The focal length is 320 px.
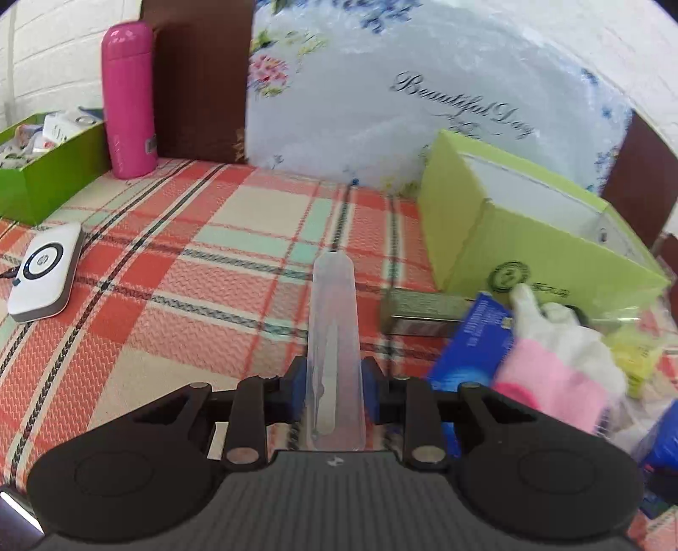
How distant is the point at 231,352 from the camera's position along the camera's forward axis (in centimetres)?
17.6

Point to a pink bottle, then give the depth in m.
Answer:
(127, 98), 0.245 m

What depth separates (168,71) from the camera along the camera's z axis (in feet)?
0.910

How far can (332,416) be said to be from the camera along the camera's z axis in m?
0.126

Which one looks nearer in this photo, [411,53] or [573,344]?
[573,344]

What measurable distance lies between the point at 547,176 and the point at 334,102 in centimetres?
26.9

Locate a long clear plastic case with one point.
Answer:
[333, 305]

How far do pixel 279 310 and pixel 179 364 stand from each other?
0.074m

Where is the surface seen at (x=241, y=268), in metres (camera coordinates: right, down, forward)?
(-0.067, -0.013, 0.223)

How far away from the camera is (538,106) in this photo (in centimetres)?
26.2

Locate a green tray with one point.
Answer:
(47, 174)

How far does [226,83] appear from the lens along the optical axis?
289mm

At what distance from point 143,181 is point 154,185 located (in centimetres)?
2.2

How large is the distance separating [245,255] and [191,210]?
0.087 metres

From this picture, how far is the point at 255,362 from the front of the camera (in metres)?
0.175

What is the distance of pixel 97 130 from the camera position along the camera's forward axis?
26.1 centimetres

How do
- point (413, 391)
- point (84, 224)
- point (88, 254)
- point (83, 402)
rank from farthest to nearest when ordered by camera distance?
point (84, 224) > point (88, 254) > point (83, 402) > point (413, 391)

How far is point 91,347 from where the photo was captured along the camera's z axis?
151 mm

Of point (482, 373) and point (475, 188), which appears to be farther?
point (475, 188)

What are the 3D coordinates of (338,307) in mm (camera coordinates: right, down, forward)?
(2, 11, 173)
